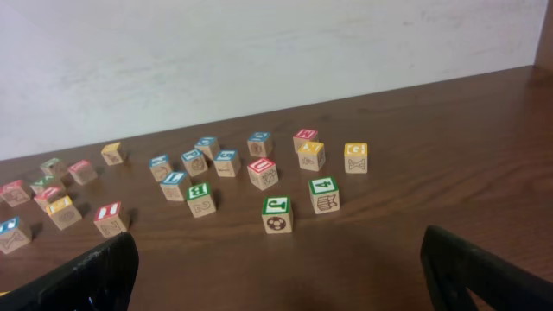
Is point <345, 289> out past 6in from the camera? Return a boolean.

True

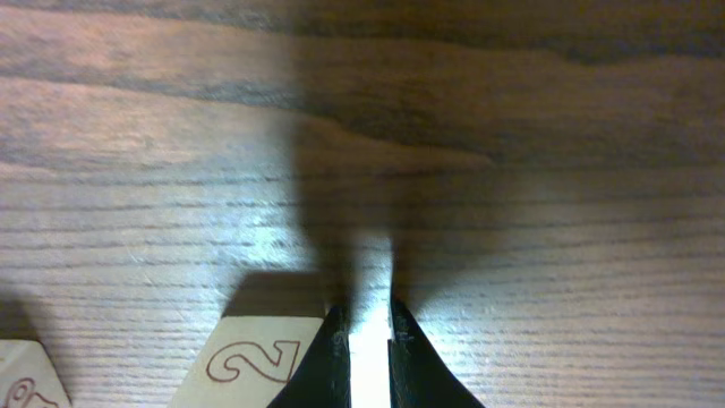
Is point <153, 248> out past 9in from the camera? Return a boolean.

False

